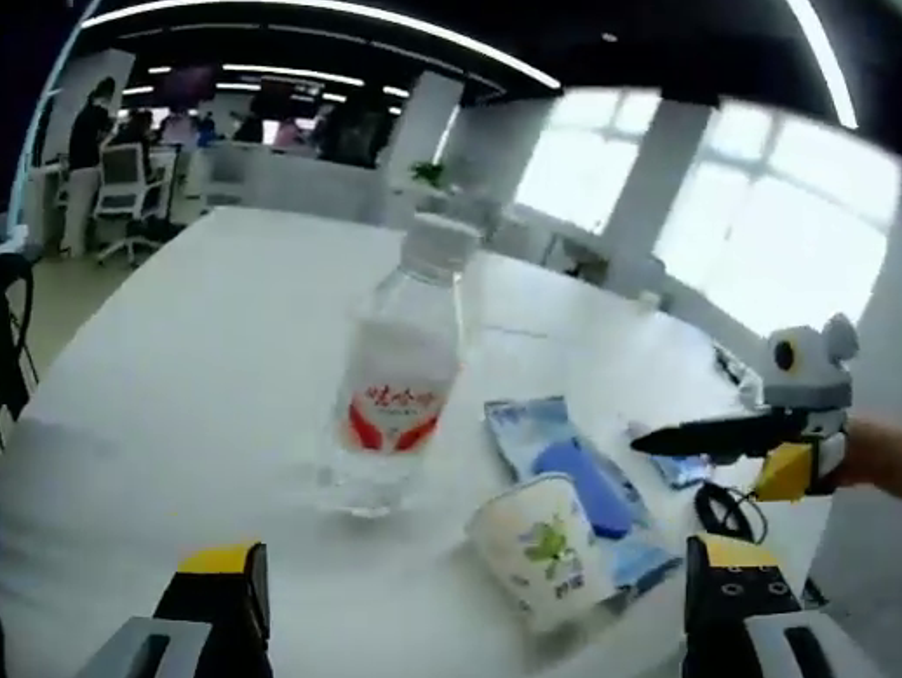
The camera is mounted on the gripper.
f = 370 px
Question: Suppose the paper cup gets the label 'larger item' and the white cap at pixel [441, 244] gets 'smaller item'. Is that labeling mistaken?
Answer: no

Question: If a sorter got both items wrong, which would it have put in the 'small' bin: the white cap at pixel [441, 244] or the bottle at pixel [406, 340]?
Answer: the bottle

